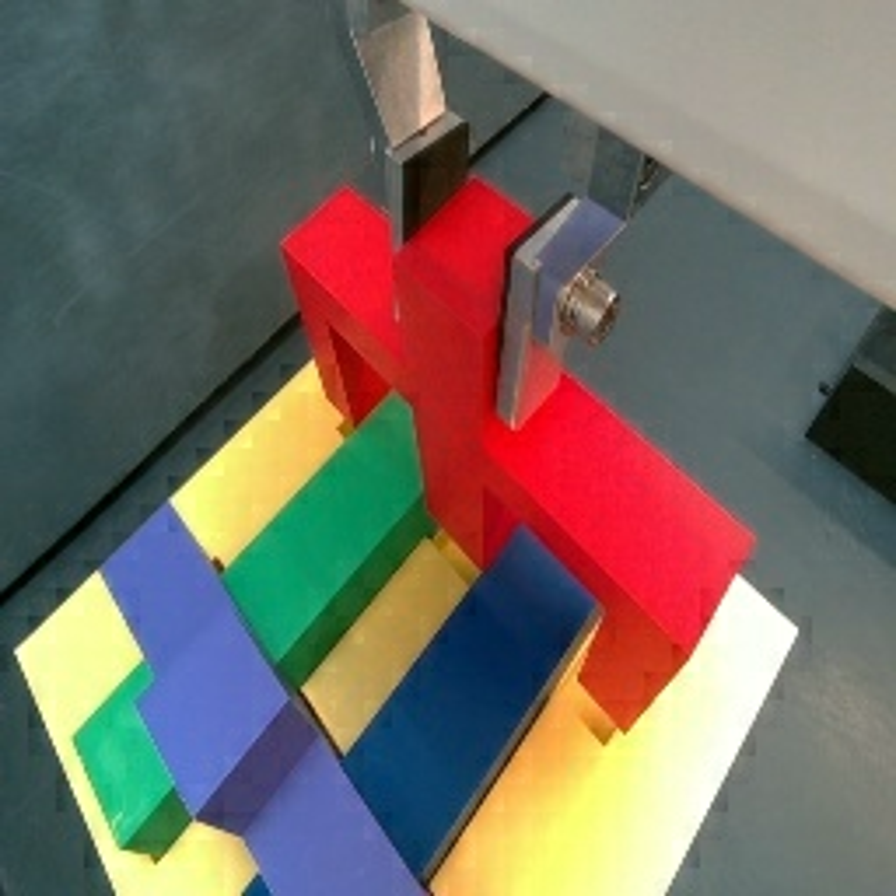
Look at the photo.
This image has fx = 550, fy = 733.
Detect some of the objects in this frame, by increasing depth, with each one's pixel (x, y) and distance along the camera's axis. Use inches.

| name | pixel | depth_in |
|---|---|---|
| blue block | [222, 722] | 5.6 |
| purple block | [218, 715] | 5.6 |
| purple block | [313, 838] | 6.3 |
| green block | [145, 813] | 7.0 |
| blue block | [435, 747] | 7.2 |
| purple block | [162, 586] | 7.6 |
| yellow board | [572, 813] | 7.6 |
| green block | [306, 579] | 8.2 |
| yellow board | [383, 642] | 8.8 |
| yellow board | [75, 659] | 9.0 |
| yellow board | [236, 495] | 10.1 |

